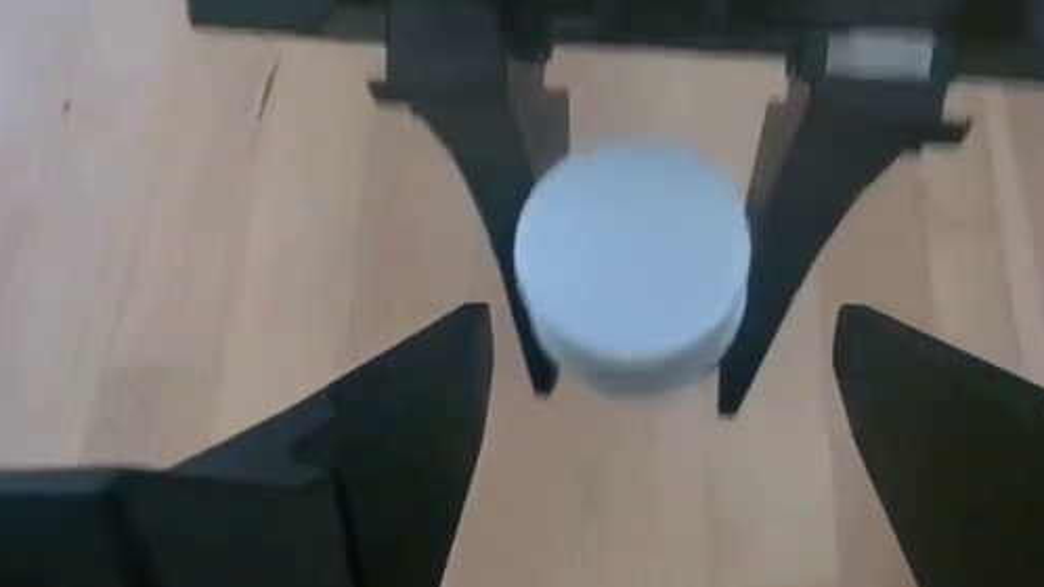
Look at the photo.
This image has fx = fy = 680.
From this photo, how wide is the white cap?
roughly 0.036 meters
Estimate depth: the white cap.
roughly 0.110 meters
